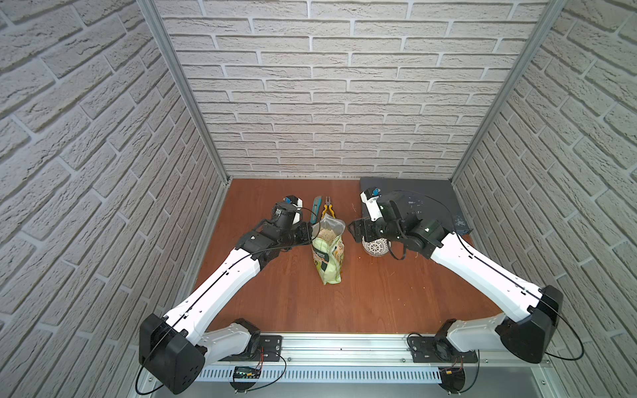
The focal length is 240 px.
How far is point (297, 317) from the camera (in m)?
0.820
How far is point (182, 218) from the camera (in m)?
0.908
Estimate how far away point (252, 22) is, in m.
0.752
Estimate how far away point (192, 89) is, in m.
0.918
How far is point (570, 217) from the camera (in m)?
0.664
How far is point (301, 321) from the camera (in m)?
0.809
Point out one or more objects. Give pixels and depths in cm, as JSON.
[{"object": "left green circuit board", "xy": [239, 372], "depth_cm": 73.8}, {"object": "right black round connector", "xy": [453, 380], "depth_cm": 71.6}]
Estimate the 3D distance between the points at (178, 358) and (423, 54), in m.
1.042
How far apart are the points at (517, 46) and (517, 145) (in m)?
0.323
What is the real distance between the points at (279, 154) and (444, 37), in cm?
78.3
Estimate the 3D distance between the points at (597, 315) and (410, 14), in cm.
96.4
